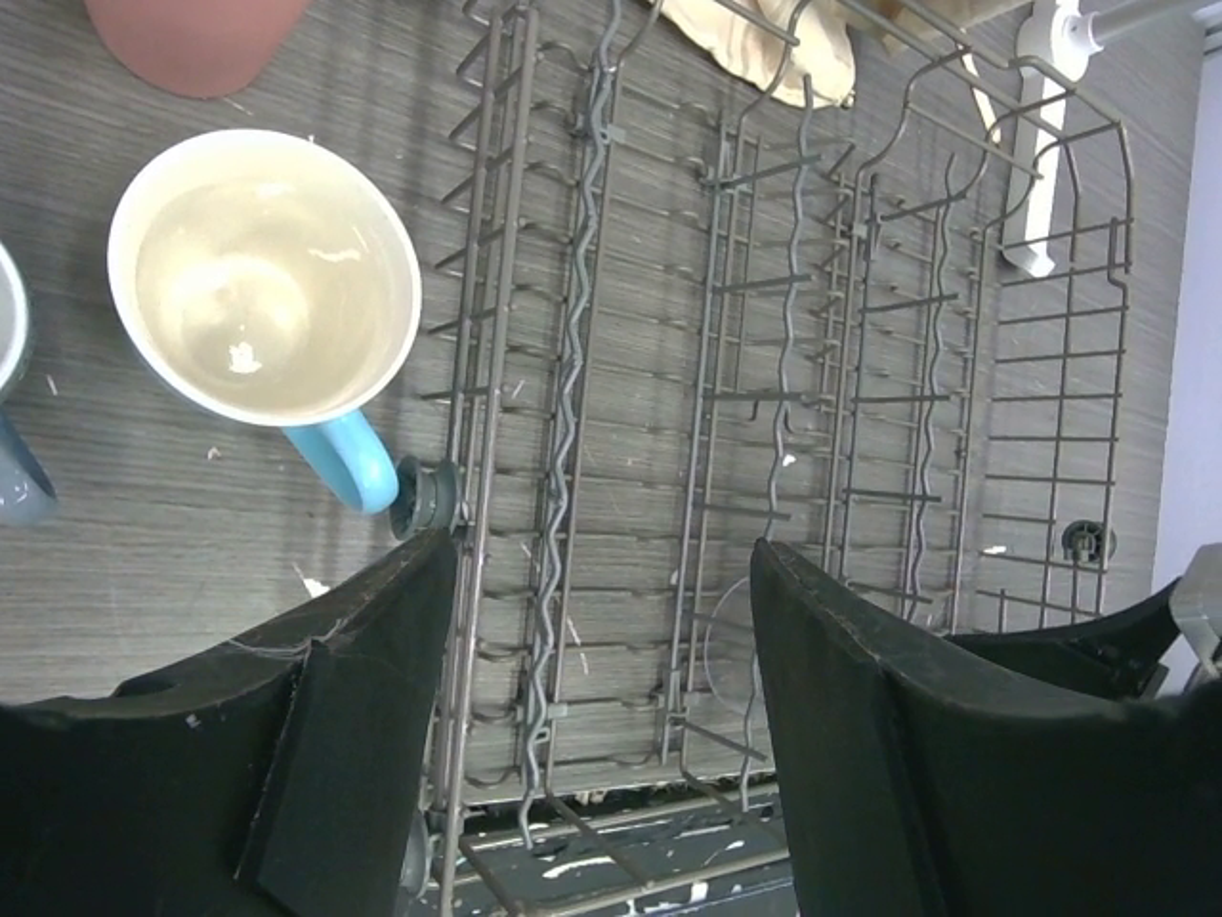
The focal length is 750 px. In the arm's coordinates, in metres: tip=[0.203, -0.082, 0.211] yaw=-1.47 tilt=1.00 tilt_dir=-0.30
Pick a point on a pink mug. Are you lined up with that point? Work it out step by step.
Pink mug: pixel (201, 48)
Where the gripper would land, going straight down: (419, 512)
Gap right in the image ≈ -0.064 m
Gap up in the image ≈ 0.148 m
Image right, in the arm's axes = (cos(yaw), sin(yaw)) = (cos(-1.47), sin(-1.47)) = (0.101, -0.995)
Image up, in the arm's axes = (-sin(yaw), cos(yaw)) = (0.995, 0.101)
Move = gap right × image right + gap up × image up = -0.064 × (0.101, -0.995) + 0.148 × (0.995, 0.101) = (0.141, 0.079) m
New position = tip + move = (0.203, -0.082) + (0.141, 0.079) = (0.344, -0.003) m
Distance to move = √(0.141² + 0.079²) = 0.162 m
Lined up (within 0.02 m)? 0.162 ≥ 0.02, so no
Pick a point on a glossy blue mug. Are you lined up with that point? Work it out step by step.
Glossy blue mug: pixel (264, 268)
Where the gripper would land, going straight down: (419, 512)
Gap right in the image ≈ -0.041 m
Gap up in the image ≈ 0.090 m
Image right, in the arm's axes = (cos(yaw), sin(yaw)) = (cos(-1.47), sin(-1.47)) = (0.101, -0.995)
Image up, in the arm's axes = (-sin(yaw), cos(yaw)) = (0.995, 0.101)
Move = gap right × image right + gap up × image up = -0.041 × (0.101, -0.995) + 0.090 × (0.995, 0.101) = (0.085, 0.050) m
New position = tip + move = (0.203, -0.082) + (0.085, 0.050) = (0.288, -0.032) m
Distance to move = √(0.085² + 0.050²) = 0.099 m
Lined up (within 0.02 m)? 0.099 ≥ 0.02, so no
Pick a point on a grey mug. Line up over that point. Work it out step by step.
Grey mug: pixel (27, 495)
Where the gripper would land, going straight down: (419, 512)
Gap right in the image ≈ -0.107 m
Gap up in the image ≈ 0.006 m
Image right, in the arm's axes = (cos(yaw), sin(yaw)) = (cos(-1.47), sin(-1.47)) = (0.101, -0.995)
Image up, in the arm's axes = (-sin(yaw), cos(yaw)) = (0.995, 0.101)
Move = gap right × image right + gap up × image up = -0.107 × (0.101, -0.995) + 0.006 × (0.995, 0.101) = (-0.005, 0.107) m
New position = tip + move = (0.203, -0.082) + (-0.005, 0.107) = (0.198, 0.025) m
Distance to move = √((-0.005)² + 0.107²) = 0.107 m
Lined up already (within 0.02 m)? 0.107 ≥ 0.02, so no
